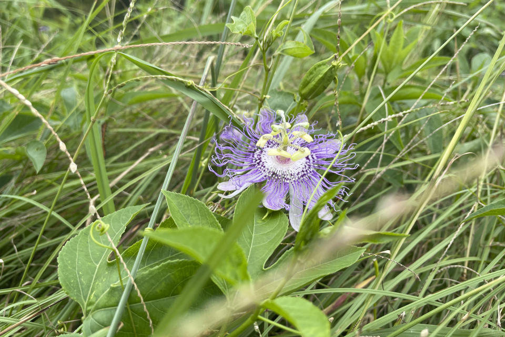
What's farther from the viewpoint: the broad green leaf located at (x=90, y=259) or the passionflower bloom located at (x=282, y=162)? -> passionflower bloom
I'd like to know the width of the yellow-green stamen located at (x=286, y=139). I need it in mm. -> 24
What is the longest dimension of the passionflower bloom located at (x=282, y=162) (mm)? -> 71
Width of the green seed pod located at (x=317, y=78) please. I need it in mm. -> 13
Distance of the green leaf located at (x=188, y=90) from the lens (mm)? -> 321
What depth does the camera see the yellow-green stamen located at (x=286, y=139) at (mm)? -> 321
